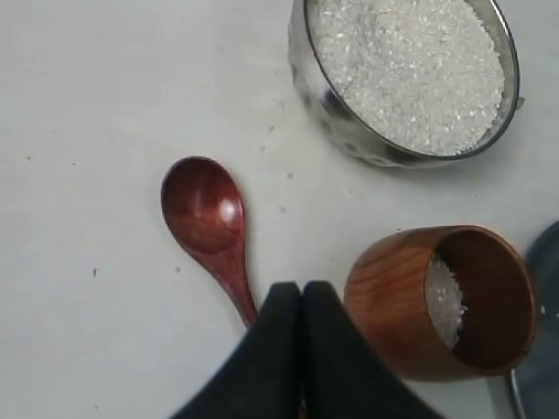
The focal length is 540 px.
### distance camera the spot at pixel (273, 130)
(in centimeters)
31 cm

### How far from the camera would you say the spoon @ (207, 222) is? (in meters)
0.28 m

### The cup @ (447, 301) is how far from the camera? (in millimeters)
299 mm

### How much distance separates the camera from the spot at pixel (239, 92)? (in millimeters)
311 mm

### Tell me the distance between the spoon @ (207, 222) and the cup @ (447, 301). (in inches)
5 in

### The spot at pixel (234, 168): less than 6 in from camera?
no

